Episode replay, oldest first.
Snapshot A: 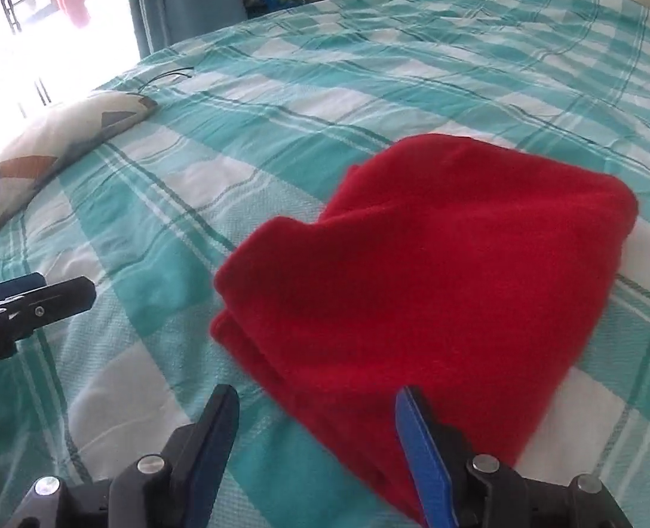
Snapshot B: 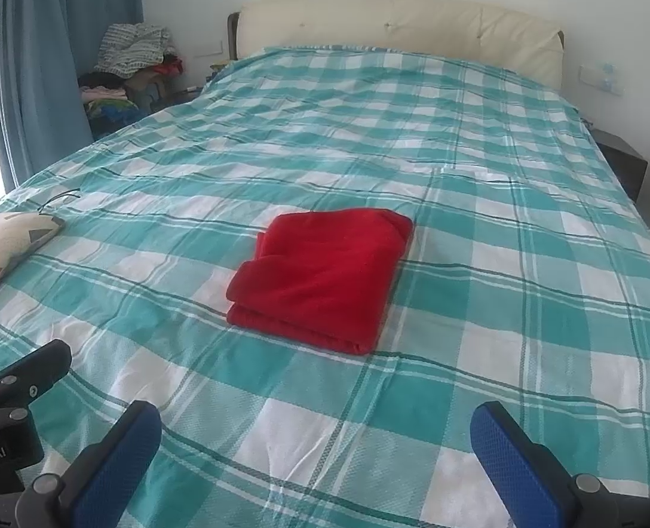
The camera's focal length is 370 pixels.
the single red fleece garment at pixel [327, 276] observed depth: 43 cm
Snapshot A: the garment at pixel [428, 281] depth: 19 cm
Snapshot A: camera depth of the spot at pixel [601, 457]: 13 cm
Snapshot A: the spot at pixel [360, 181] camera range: 24 cm
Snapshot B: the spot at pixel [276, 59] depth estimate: 157 cm
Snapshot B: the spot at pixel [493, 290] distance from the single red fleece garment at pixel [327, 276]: 22 cm
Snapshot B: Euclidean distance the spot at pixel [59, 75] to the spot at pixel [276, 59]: 121 cm
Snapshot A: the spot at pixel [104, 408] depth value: 18 cm
